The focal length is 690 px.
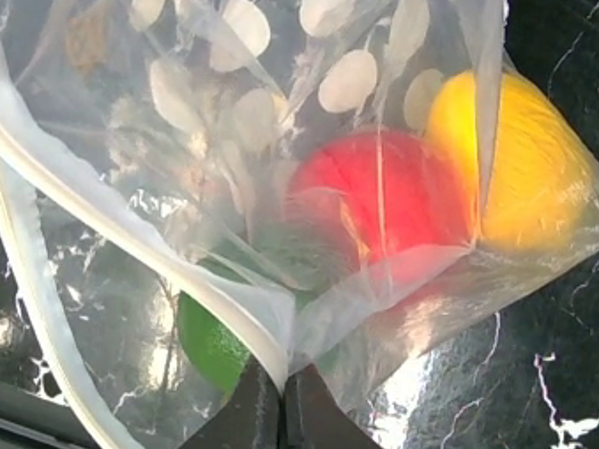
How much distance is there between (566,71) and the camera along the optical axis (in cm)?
34.8

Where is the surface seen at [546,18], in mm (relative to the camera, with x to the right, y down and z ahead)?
(121, -100, 347)

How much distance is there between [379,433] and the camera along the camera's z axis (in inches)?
15.72

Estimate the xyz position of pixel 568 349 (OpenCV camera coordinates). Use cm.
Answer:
(14.4, 6.7, 36.8)

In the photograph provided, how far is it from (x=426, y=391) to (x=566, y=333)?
0.082 meters

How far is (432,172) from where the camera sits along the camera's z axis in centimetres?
20.6

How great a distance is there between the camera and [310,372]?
12.6 cm

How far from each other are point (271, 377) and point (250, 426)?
26 mm

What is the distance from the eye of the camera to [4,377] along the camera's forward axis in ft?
1.477

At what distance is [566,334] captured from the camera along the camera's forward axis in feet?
1.206

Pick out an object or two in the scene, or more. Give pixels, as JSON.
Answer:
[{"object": "clear dotted plastic bag", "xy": [248, 105]}, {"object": "round dark green toy fruit", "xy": [214, 349]}]

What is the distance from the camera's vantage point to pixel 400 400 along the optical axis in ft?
1.290

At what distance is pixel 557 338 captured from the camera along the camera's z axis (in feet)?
1.210

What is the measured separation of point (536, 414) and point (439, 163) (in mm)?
227
